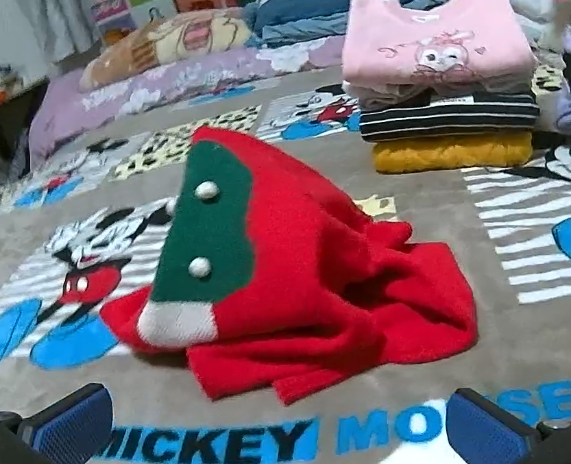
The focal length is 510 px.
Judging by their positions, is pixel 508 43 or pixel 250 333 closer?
pixel 250 333

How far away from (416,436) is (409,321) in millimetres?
94

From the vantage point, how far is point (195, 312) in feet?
1.069

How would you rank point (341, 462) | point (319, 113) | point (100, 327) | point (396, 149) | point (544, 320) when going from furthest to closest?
point (319, 113) > point (396, 149) > point (100, 327) > point (544, 320) > point (341, 462)

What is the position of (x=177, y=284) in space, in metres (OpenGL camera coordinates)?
(-0.071, -0.034, -0.330)

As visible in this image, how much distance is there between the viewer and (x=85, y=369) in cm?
39.4

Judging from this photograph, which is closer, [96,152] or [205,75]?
[96,152]

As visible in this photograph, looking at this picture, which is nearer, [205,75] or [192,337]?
[192,337]

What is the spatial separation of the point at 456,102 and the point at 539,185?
122 mm

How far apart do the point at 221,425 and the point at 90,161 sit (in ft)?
2.960

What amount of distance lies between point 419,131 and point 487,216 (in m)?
0.132

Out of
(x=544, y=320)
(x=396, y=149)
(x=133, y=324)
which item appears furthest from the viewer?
(x=396, y=149)

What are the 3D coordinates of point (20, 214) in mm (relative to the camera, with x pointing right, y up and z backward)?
(-499, 40, -876)

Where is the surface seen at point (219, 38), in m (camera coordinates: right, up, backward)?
(-0.190, 0.563, -1.403)

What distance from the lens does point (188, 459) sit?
29.1 cm

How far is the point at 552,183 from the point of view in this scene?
18.34 inches

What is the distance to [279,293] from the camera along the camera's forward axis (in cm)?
30.5

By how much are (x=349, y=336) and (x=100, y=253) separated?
39.3 centimetres

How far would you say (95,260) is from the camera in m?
0.582

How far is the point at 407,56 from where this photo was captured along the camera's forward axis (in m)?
0.497

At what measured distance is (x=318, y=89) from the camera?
3.516 ft

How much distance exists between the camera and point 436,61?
486 mm

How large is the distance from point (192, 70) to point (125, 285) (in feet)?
3.377
